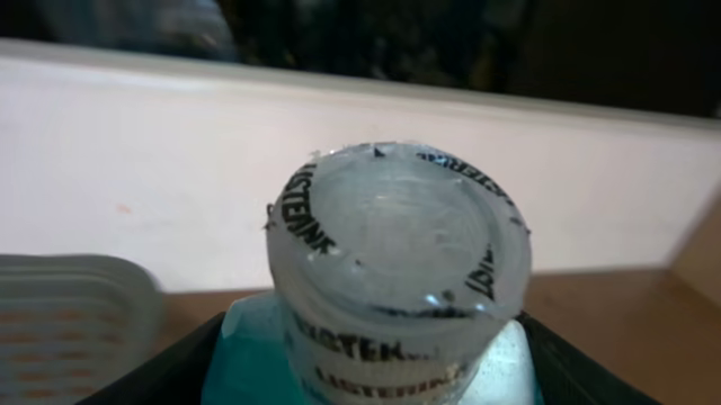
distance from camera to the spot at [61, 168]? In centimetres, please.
Approximately 47.2 cm.
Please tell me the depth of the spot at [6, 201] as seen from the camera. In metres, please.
Approximately 0.477 m.
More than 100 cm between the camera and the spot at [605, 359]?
No.
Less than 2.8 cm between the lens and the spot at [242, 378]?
No.
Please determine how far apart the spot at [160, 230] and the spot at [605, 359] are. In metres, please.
Approximately 0.793 m.
